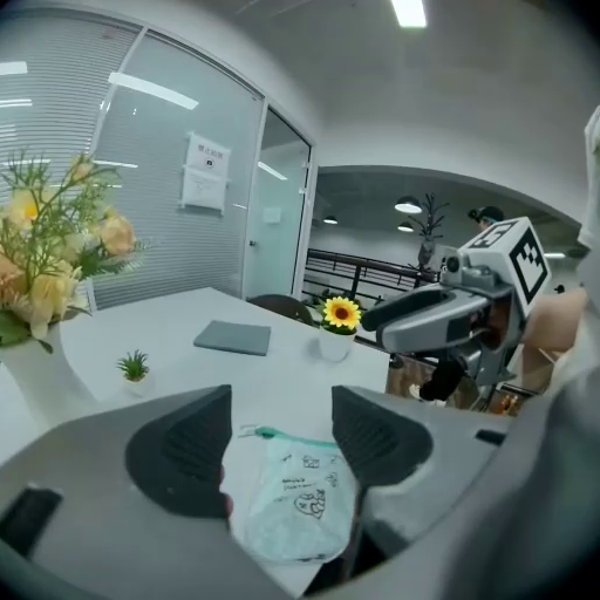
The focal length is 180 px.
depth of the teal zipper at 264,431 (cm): 25.9
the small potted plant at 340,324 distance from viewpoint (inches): 16.9
